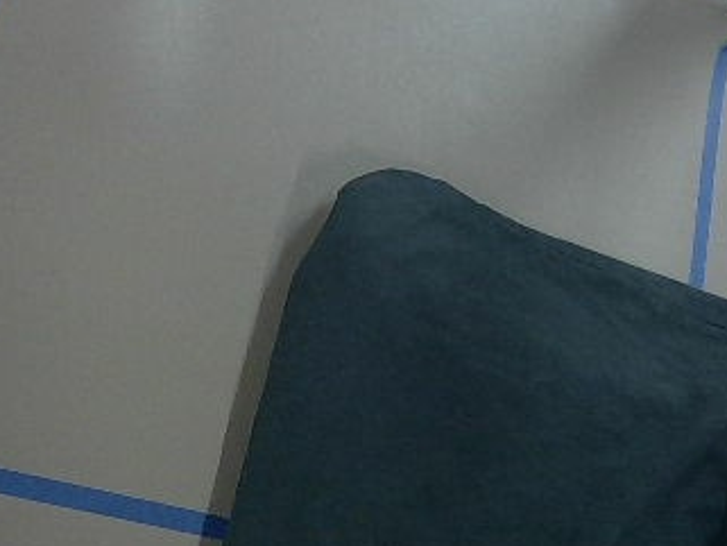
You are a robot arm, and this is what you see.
Q: Could you estimate how far the spot at column 173, row 143 is from the camera?
A: approx. 0.492 m
Q: Could you estimate how far the spot at column 508, row 75 is from the camera?
A: approx. 0.578 m
Q: Could you estimate how far the spot at column 395, row 411 is from the camera?
A: approx. 0.492 m
Q: Could you estimate how far the spot at column 594, row 365 is from the camera?
A: approx. 0.543 m
Q: Could you estimate how far the spot at column 175, row 141 is from the camera?
A: approx. 0.493 m
Q: Could you estimate how far the spot at column 220, row 214 is from the camera?
A: approx. 0.494 m
Q: How much distance separates the camera from the spot at column 379, row 44?
A: approx. 0.551 m
